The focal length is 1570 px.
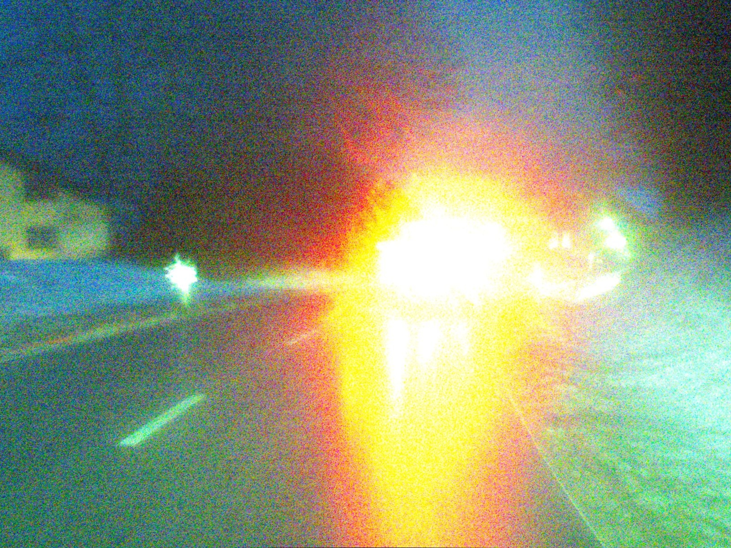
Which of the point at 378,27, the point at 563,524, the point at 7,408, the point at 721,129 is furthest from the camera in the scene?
the point at 378,27

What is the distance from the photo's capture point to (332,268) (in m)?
62.6

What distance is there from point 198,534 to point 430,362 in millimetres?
25354

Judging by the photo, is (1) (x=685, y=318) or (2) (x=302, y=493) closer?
(2) (x=302, y=493)

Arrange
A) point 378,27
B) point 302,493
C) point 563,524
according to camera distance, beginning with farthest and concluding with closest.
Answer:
1. point 378,27
2. point 302,493
3. point 563,524

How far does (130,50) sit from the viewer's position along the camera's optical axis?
57594 mm

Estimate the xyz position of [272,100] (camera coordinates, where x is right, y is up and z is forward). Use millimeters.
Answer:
(-3085, 5697, 51567)

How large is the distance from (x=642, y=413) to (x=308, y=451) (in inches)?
170

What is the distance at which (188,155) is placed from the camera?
52182 mm

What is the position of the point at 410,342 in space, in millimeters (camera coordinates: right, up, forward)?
(972, -1463, 33739)

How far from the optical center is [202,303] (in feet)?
113

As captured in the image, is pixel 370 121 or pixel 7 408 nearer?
pixel 7 408

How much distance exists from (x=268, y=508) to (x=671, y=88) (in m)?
28.6

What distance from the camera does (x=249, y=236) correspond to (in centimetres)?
5240

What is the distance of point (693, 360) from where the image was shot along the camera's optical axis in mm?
18062

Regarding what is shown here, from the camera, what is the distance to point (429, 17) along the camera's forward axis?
61.9 meters

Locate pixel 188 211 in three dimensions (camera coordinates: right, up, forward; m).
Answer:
(-5.88, 2.06, 51.79)

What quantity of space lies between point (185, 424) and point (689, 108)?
81.6ft

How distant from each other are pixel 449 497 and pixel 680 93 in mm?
27608

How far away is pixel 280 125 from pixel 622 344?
30414 millimetres

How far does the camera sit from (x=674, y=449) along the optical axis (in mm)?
11478

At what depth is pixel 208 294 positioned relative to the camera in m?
34.6

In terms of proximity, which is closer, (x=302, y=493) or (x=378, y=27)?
(x=302, y=493)
